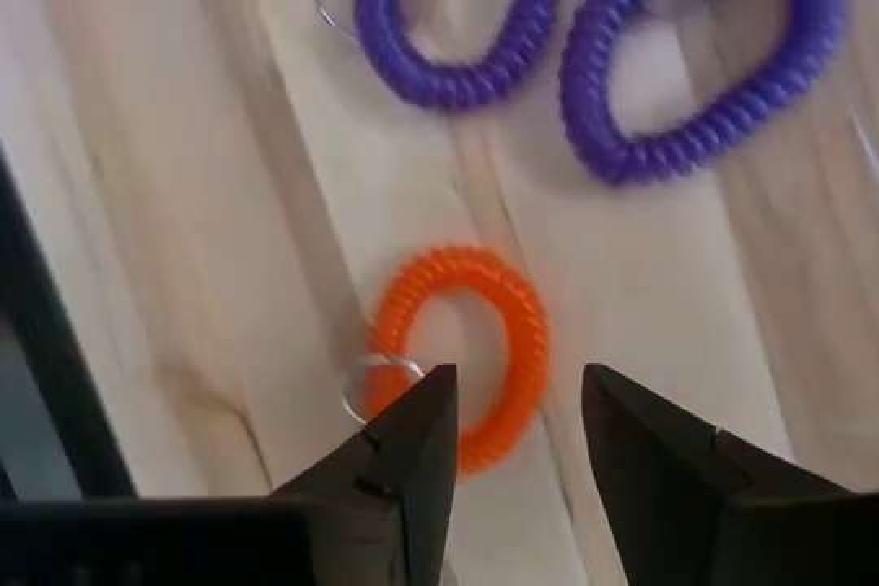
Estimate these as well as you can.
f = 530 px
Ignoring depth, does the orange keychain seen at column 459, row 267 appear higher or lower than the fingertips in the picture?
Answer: higher
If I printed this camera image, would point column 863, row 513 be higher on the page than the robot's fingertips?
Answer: no
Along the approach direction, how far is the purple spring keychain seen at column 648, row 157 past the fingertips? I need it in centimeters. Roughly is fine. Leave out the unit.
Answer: 2
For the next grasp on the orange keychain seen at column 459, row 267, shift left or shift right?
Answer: left
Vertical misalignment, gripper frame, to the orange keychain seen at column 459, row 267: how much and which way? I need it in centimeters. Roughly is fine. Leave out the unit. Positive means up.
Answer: 2
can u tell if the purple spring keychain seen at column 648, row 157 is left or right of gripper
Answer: right
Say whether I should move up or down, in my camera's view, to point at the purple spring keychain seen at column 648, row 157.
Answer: up
